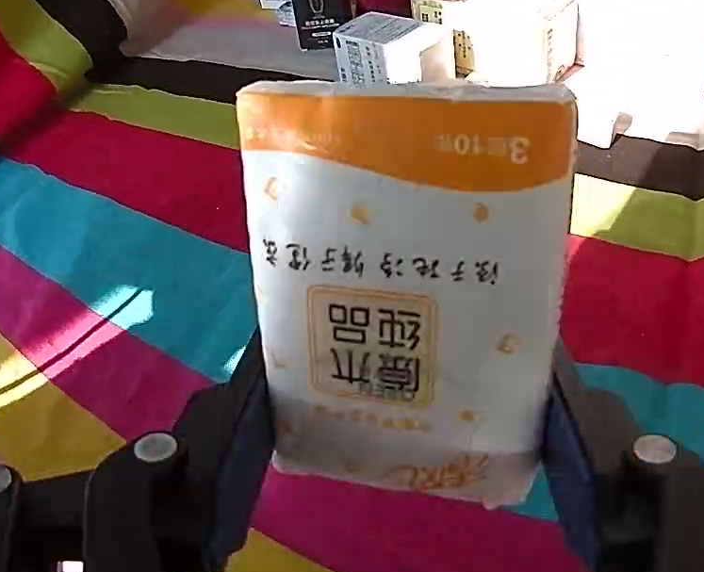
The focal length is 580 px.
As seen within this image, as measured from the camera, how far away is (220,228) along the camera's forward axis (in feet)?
0.970

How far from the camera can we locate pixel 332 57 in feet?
1.319

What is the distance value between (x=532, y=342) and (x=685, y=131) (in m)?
0.274

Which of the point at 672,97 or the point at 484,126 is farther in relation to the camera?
the point at 672,97

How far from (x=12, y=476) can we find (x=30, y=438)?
181 mm

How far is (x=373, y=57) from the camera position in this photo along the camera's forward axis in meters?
0.337

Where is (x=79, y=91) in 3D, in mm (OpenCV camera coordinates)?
(-233, -153, 432)

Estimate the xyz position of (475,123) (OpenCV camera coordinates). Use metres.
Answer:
(0.017, -0.022, 0.075)

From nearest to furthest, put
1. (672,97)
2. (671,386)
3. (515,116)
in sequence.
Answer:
(515,116) < (671,386) < (672,97)

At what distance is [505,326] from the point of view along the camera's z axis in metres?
0.086

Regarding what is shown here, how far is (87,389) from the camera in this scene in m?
0.241

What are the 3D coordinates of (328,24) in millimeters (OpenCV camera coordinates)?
(-20, -196, 409)

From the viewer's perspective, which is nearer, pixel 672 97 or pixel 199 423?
pixel 199 423

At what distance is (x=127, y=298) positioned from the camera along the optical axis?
0.273 m

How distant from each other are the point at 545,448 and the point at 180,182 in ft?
0.922

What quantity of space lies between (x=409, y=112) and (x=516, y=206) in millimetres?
20

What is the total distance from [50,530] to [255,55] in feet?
1.358

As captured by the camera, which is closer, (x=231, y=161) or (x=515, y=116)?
(x=515, y=116)

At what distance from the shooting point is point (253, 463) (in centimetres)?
9.2

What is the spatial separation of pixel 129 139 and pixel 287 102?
329 mm

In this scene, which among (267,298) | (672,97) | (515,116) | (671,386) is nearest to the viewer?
(515,116)

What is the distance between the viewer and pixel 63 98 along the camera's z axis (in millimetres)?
416

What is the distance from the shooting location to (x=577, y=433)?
3.31 inches
